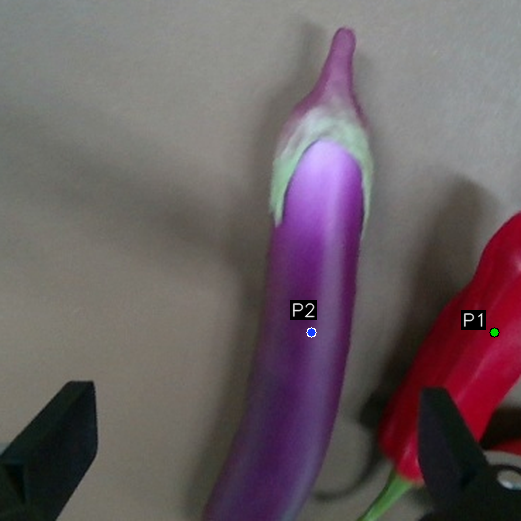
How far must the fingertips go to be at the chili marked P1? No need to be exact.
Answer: ~97mm.
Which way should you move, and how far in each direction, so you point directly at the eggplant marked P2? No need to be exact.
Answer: Right 18mm / up 11mm.
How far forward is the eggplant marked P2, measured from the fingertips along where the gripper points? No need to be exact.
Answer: ~48mm.
